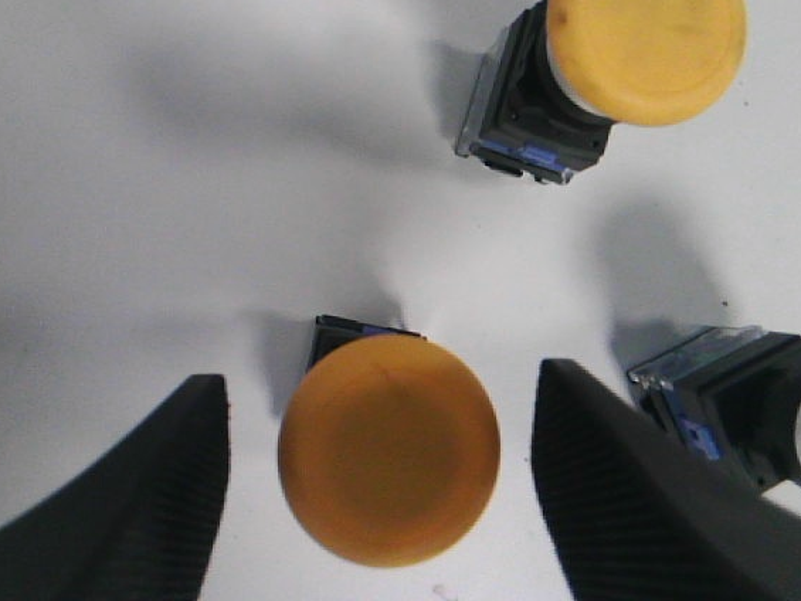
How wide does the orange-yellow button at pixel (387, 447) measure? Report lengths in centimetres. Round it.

4 cm

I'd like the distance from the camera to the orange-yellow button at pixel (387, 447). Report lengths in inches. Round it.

5 in

